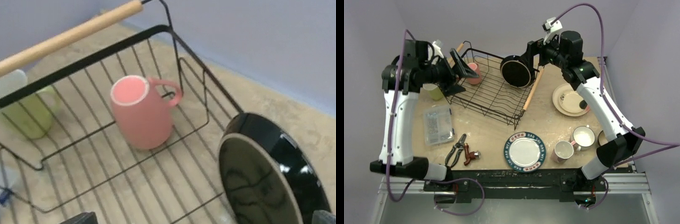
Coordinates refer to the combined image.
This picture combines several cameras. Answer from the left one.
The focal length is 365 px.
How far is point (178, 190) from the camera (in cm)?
55.6
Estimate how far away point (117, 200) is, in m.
0.56
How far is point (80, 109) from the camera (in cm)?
68.4
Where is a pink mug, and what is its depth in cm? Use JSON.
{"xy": [142, 111], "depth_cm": 51.8}
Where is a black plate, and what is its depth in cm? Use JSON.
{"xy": [270, 188], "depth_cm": 38.2}
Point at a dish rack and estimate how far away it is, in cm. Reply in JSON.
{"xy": [123, 188], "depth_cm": 57.2}
